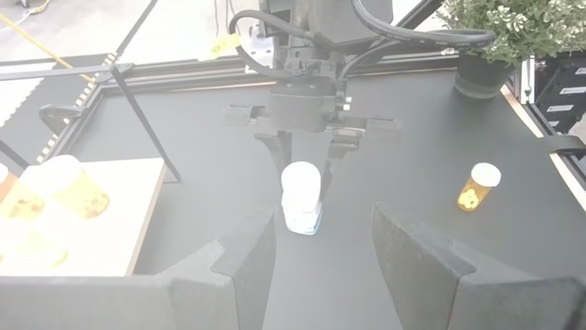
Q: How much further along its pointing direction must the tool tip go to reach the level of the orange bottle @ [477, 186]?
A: 7.8 in more.
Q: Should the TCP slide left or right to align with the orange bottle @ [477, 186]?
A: Right, that's it.
